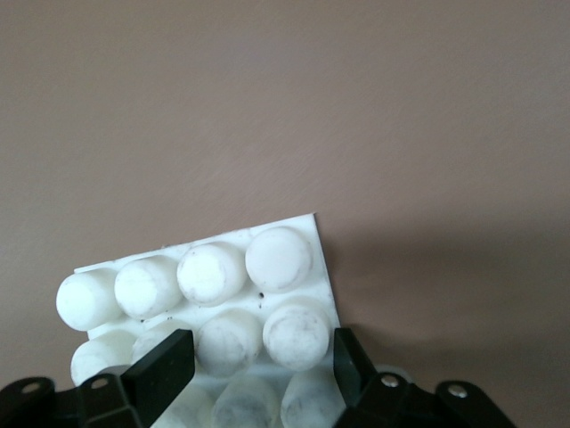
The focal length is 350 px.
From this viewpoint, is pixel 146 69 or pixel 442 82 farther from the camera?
pixel 146 69

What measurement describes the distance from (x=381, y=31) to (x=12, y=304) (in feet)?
0.784

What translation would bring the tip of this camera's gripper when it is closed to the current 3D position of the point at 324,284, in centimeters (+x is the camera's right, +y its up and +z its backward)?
(2.7, 2.9, 1.1)

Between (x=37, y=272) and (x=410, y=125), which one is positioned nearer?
(x=410, y=125)

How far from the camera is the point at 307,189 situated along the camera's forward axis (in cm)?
15.7

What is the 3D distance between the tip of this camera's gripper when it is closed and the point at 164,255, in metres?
0.064

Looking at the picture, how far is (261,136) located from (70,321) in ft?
0.385

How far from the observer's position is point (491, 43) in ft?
0.462

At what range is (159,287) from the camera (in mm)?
145

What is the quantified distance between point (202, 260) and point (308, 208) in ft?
0.170

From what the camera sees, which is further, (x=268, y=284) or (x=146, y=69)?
(x=146, y=69)

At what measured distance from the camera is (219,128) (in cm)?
16.5

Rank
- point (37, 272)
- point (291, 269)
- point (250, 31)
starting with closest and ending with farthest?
point (291, 269) < point (250, 31) < point (37, 272)

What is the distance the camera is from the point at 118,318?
160 mm

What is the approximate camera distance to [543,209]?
0.137m

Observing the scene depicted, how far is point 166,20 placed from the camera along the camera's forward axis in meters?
0.171

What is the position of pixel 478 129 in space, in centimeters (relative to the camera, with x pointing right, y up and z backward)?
(8.0, 3.6, -14.2)

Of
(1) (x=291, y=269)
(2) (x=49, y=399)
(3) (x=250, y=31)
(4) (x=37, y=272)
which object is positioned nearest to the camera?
(2) (x=49, y=399)

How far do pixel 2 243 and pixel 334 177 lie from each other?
190 millimetres

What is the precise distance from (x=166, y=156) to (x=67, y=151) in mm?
60

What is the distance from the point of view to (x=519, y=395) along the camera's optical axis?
0.140 metres

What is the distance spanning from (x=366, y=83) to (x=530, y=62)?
0.213 ft

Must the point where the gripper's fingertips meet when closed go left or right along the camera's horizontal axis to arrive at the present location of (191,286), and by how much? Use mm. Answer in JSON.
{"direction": "left", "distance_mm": 28}

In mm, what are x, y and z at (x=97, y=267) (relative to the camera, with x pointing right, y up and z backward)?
(-100, -28, -180)

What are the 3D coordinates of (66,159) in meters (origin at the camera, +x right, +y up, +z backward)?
(-0.119, 0.030, -0.184)

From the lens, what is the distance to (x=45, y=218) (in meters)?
0.187

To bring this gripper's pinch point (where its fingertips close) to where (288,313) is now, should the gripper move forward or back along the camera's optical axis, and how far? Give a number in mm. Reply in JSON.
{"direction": "back", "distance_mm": 25}
